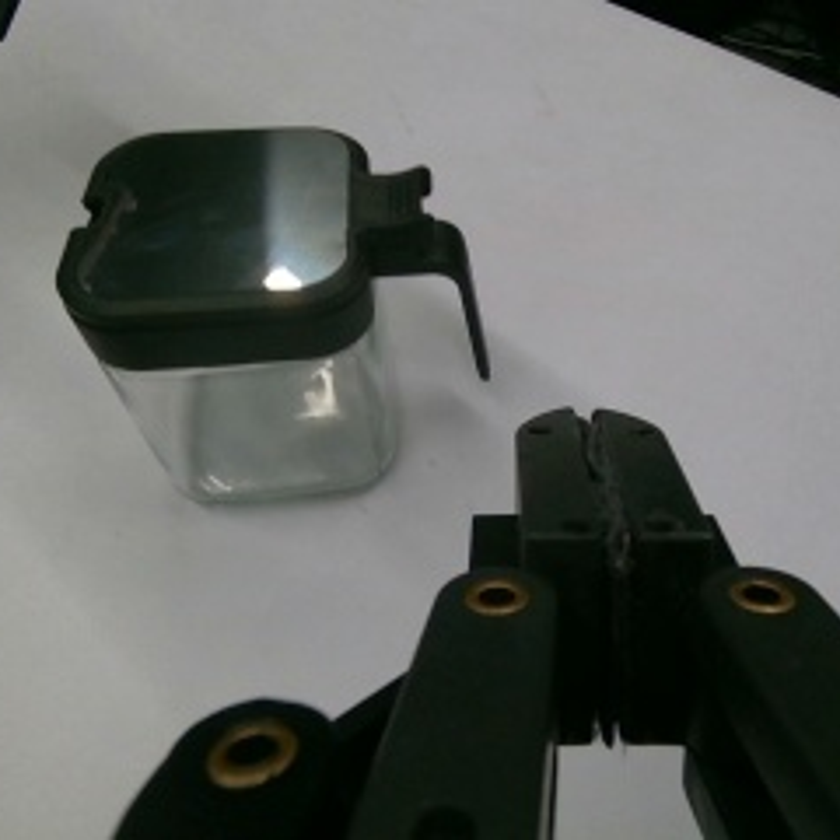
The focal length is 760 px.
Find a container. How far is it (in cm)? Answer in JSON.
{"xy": [229, 253], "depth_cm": 18.5}
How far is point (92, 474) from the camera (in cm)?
24.6
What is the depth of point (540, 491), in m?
0.088
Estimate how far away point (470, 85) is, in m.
0.399
